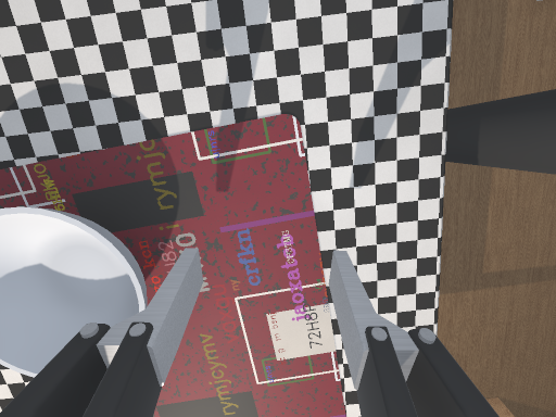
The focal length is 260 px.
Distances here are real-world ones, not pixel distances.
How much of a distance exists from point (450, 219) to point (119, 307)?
1284mm

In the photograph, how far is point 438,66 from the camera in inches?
5.23

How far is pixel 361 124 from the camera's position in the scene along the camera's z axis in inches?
5.49

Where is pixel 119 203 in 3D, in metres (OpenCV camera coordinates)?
(-0.091, -0.003, 0.148)

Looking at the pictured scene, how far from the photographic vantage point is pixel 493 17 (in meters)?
0.931

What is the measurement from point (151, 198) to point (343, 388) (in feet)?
0.605

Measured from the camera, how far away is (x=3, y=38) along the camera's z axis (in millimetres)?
127

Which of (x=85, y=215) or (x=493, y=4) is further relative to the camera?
(x=493, y=4)

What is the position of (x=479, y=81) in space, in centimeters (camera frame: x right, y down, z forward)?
(77.0, -48.4, 98.4)

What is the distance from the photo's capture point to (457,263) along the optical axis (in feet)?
3.857

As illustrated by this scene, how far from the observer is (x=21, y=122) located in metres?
0.137

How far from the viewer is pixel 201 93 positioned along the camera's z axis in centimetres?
13.5

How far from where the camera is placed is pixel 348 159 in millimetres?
144

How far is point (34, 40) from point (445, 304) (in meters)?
1.536

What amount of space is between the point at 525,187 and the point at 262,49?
1426 millimetres

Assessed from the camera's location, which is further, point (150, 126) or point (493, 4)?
point (493, 4)

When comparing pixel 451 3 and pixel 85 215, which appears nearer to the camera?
pixel 451 3
